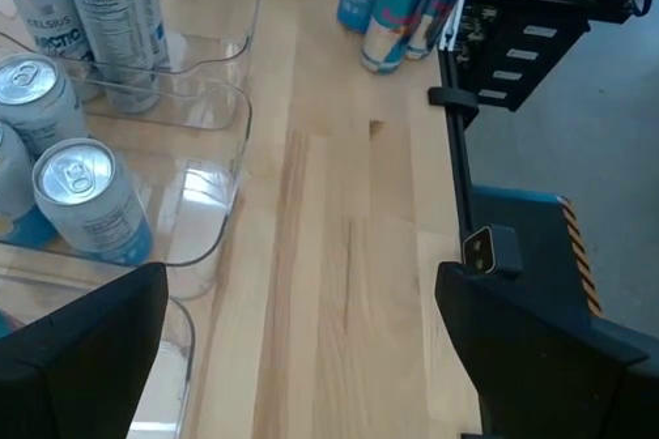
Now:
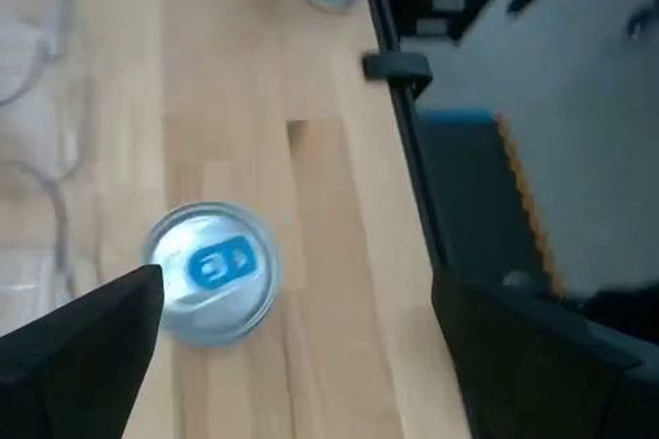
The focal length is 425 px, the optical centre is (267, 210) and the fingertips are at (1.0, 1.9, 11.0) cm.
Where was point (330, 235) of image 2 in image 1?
[389, 192]
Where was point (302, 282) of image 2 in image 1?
[366, 214]
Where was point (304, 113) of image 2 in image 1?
[382, 117]
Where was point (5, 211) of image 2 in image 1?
[185, 140]
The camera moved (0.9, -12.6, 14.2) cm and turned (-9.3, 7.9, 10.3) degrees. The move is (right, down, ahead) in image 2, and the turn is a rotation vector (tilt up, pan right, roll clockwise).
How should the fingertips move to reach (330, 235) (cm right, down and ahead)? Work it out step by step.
Match in image 1: (389, 192)
Lens distortion: small
Corrected for the turn = (389, 192) rotated by (9.3, -7.9, -10.3) degrees = (319, 107)
Parallax in y = 107 - 235 = -128 px
Pixels from centre = 107 - 210 = -103 px
Depth = (focal length × move down - pixels from centre × move ahead) / parallax = (425 × (-12.6) - (-103) × 14.2) / (-128) = (-5355 - (-1462.6)) / (-128) = -3892.4 / (-128) = 30.4 cm
Right of the camera = (x - centre x) × depth / focal length = (330 - 267) × 30.4 / 425 = 4.5 cm
Down from the camera = (y - centre y) × depth / focal length = (235 - 210) × 30.4 / 425 = 1.8 cm
Offset = (right, down, depth) - fingertips = (4.5, 1.8, 30.4) - (1.0, 1.9, 11.0) = (3.5, -0.1, 19.4) cm
If I closed now, would that point be between the fingertips? no
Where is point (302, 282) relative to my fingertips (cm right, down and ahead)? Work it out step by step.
Match in image 1: (366, 214)
Lens distortion: small
Corrected for the turn = (366, 214) rotated by (9.3, -7.9, -10.3) degrees = (300, 133)
Parallax in y = 133 - 282 = -149 px
Pixels from centre = 133 - 210 = -77 px
Depth = (focal length × move down - pixels from centre × move ahead) / parallax = (425 × (-12.6) - (-77) × 14.2) / (-149) = (-5355 - (-1093.4)) / (-149) = -4261.6 / (-149) = 28.6 cm
Right of the camera = (x - centre x) × depth / focal length = (302 - 267) × 28.6 / 425 = 2.4 cm
Down from the camera = (y - centre y) × depth / focal length = (282 - 210) × 28.6 / 425 = 4.8 cm
Offset = (right, down, depth) - fingertips = (2.4, 4.8, 28.6) - (1.0, 1.9, 11.0) = (1.4, 2.9, 17.6) cm
If I closed now, would that point be between the fingertips? no
